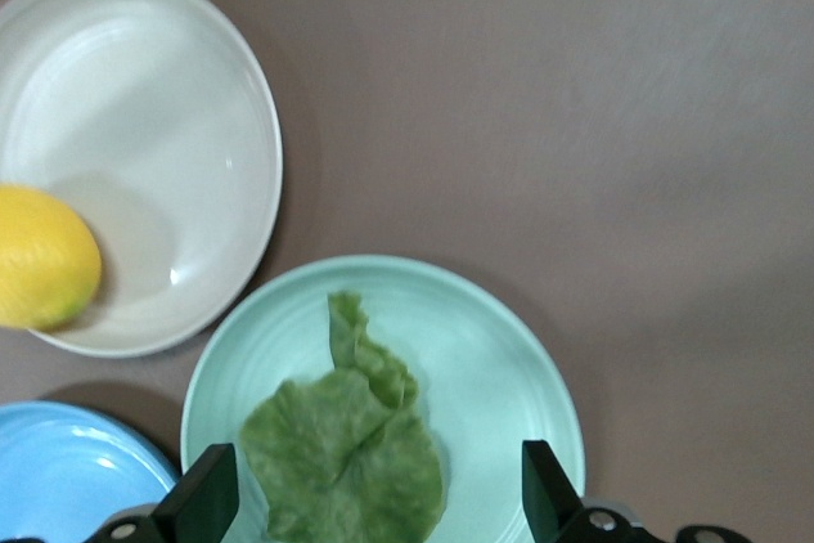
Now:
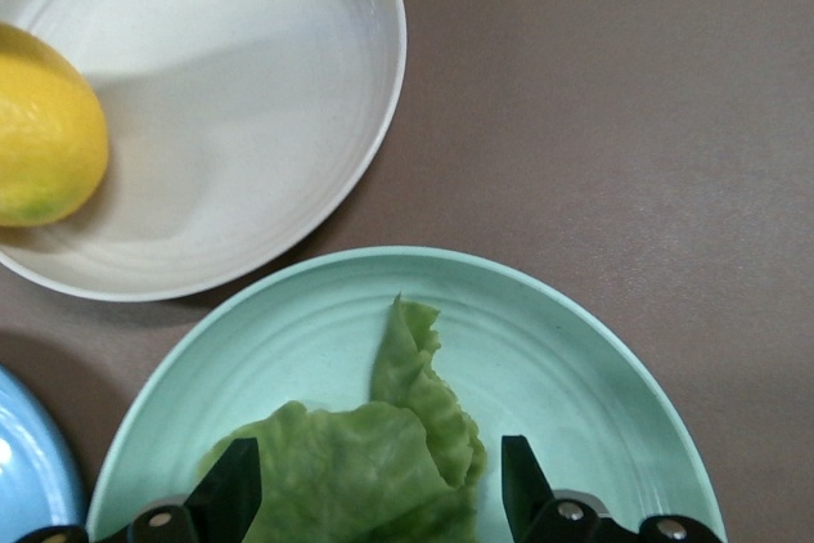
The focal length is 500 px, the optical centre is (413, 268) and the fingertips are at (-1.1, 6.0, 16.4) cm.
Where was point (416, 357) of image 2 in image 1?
[352, 332]
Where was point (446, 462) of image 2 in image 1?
[389, 395]
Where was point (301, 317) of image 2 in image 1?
[271, 323]
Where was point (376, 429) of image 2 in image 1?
[339, 387]
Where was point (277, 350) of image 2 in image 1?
[264, 348]
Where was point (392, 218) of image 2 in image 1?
[314, 228]
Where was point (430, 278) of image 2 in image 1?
[349, 273]
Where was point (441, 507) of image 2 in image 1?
[397, 421]
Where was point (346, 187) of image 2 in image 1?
[271, 218]
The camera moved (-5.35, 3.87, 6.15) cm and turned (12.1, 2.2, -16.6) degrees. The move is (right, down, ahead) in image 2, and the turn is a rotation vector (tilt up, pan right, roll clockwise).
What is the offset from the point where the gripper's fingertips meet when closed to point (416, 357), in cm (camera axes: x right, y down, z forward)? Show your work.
Match in image 1: (352, 332)
Lens distortion: small
With the camera's turn undone = (352, 332) rotated by (-12.1, -2.2, 16.6) degrees = (297, 419)
Shift in x = 297 - 416 = -119 px
Pixels from centre = 297 - 413 = -116 px
Depth = (focal length · move right - pixels from centre · move ahead) / shift = (500 · (-5.35) - (-116) · 6.15) / (-119) = (-2675 - (-713.4)) / (-119) = -1961.6 / (-119) = 16.5 cm
Right of the camera = (x - centre x) · depth / focal length = (416 - 413) · 16.5 / 500 = 0.1 cm
Down from the camera = (y - centre y) · depth / focal length = (357 - 268) · 16.5 / 500 = 2.9 cm
Offset = (right, down, depth) - fingertips = (0.1, 2.9, 16.5) - (-1.1, 6.0, 16.4) = (1.2, -3.1, 0.1) cm
Between the fingers? no
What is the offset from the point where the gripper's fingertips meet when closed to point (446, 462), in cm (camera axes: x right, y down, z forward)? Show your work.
Match in image 1: (389, 395)
Lens distortion: small
With the camera's turn undone = (389, 395) rotated by (-12.1, -2.2, 16.6) degrees = (313, 498)
Shift in x = 313 - 446 = -133 px
Pixels from centre = 313 - 413 = -100 px
Depth = (focal length · move right - pixels from centre · move ahead) / shift = (500 · (-5.35) - (-100) · 6.15) / (-133) = (-2675 - (-615)) / (-133) = -2060 / (-133) = 15.5 cm
Right of the camera = (x - centre x) · depth / focal length = (446 - 413) · 15.5 / 500 = 1.0 cm
Down from the camera = (y - centre y) · depth / focal length = (462 - 268) · 15.5 / 500 = 6.0 cm
Offset = (right, down, depth) - fingertips = (1.0, 6.0, 15.5) - (-1.1, 6.0, 16.4) = (2.1, 0.0, -0.9) cm
Between the fingers? maybe
